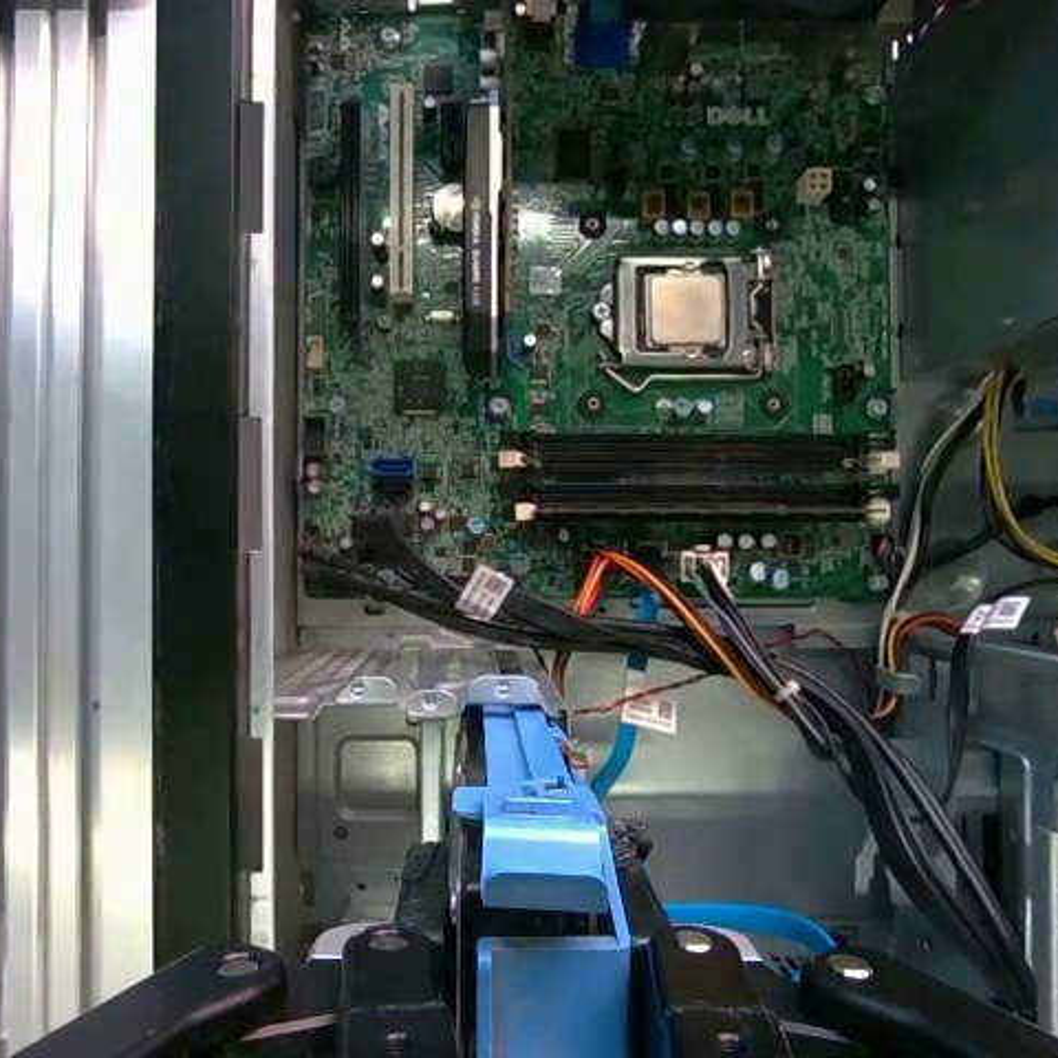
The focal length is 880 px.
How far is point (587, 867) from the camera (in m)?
0.118
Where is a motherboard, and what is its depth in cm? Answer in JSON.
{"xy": [598, 241], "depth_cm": 36.0}
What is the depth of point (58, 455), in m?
0.375
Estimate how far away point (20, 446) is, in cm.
37.4
